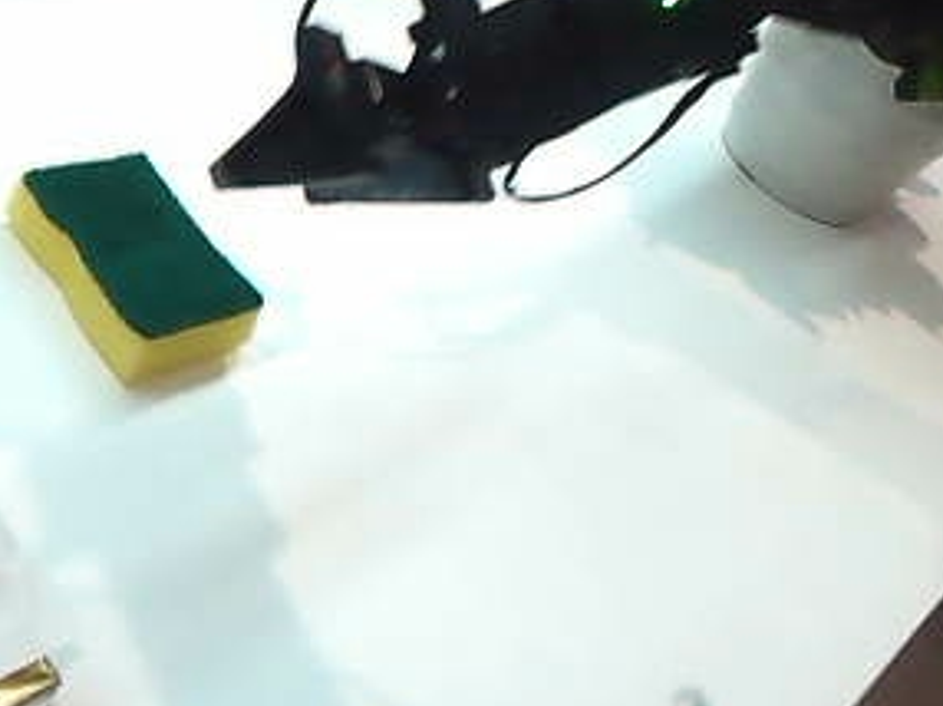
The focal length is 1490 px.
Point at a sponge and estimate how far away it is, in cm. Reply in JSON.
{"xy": [153, 291], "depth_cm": 63.8}
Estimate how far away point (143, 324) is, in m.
0.619
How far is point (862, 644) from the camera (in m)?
0.716
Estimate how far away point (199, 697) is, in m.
0.534
